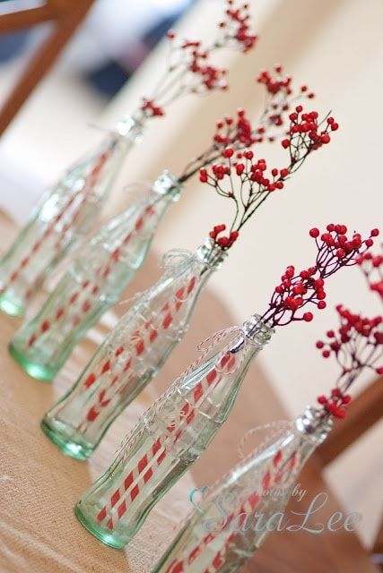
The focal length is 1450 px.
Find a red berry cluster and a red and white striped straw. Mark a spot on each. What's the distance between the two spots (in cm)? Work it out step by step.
Red berry cluster: at (248, 175), depth ~ 124.0 cm
Red and white striped straw: at (160, 447), depth ~ 125.7 cm
Offset across the image ~ 24.6 cm
Depth offset = 125.7 - 124.0 = 1.7 cm
Distance = sqrt(offset across the image**2 + depth offset**2) = sqrt(24.6**2 + 1.7**2) = 24.7 cm
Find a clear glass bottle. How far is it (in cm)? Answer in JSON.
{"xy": [169, 437], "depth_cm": 125.2}
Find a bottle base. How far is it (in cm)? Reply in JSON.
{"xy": [65, 440], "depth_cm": 139.0}
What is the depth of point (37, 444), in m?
1.354
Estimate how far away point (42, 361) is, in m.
1.502
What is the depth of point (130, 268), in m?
1.516
